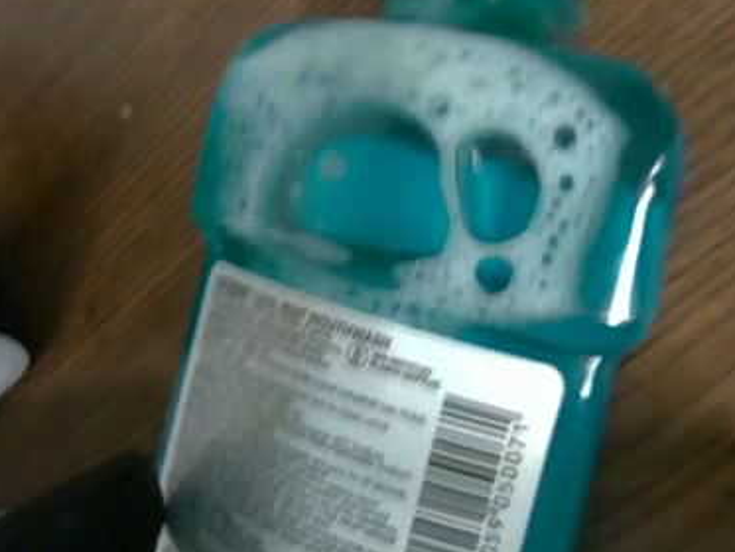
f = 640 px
Find the depth of the spot at (259, 359).
(A) 92 millimeters (B) 46 millimeters (C) 23 millimeters
A
So which is further, the spot at (639, 377) or the spot at (397, 64)?
(A) the spot at (639, 377) (B) the spot at (397, 64)
A
Is the spot at (73, 44) located more distant from the camera compared to the spot at (341, 280)?
(A) No (B) Yes
B
How far off is the spot at (152, 353) from whoever took this picture?
(A) 152 millimeters (B) 72 millimeters
A
